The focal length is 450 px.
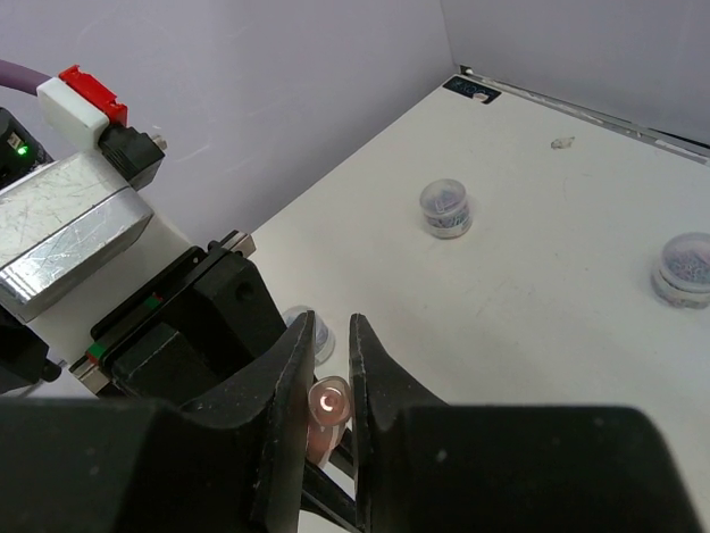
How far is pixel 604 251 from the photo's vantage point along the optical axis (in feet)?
1.638

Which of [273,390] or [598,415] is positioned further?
[273,390]

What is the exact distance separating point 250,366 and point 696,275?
455mm

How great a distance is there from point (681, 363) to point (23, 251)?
19.54 inches

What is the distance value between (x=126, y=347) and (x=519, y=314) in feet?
1.416

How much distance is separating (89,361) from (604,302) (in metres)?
0.475

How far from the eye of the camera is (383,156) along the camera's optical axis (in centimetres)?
72.8

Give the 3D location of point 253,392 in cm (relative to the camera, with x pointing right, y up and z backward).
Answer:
(-1.9, -2.4, -8.3)

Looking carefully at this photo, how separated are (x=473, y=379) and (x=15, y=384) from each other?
1.281 feet

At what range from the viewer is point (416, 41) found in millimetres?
760

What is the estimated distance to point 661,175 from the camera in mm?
530

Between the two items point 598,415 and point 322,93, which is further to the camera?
point 322,93

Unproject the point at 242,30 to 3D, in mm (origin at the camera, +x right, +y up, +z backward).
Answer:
(-152, 319, -602)

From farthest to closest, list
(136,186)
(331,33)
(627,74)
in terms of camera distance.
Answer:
1. (331,33)
2. (627,74)
3. (136,186)

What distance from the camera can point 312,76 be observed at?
0.692 metres

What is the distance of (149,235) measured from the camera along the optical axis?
157 mm

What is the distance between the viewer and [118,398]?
15.8cm

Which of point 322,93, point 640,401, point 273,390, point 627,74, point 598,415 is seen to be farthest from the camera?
point 322,93

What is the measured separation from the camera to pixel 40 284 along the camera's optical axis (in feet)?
0.344

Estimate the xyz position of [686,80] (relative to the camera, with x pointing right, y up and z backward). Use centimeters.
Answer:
(38.7, 21.7, -52.0)

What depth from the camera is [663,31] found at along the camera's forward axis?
504 mm

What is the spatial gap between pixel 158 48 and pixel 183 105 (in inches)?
2.97

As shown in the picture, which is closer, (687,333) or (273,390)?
(273,390)
